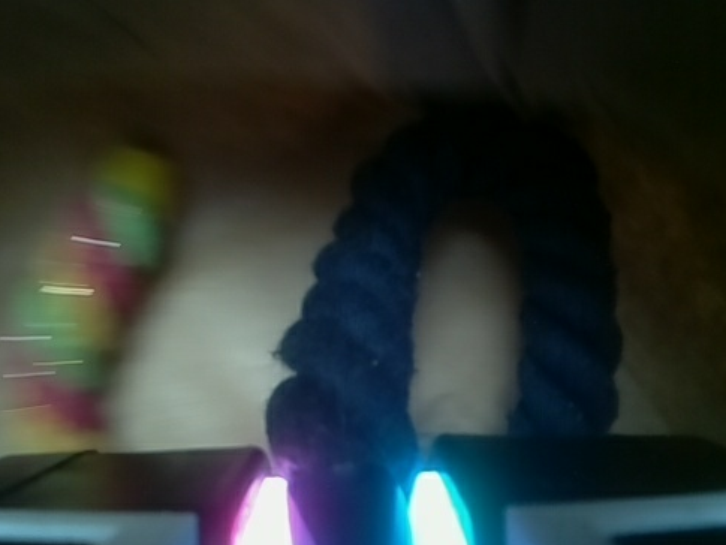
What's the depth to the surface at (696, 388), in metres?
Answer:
0.132 m from the camera.
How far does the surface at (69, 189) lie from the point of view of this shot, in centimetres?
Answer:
That's 12.4 cm.
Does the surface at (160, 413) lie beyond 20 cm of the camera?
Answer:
no
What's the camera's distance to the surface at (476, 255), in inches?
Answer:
The depth is 5.2 in.
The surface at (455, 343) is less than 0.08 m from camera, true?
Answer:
no
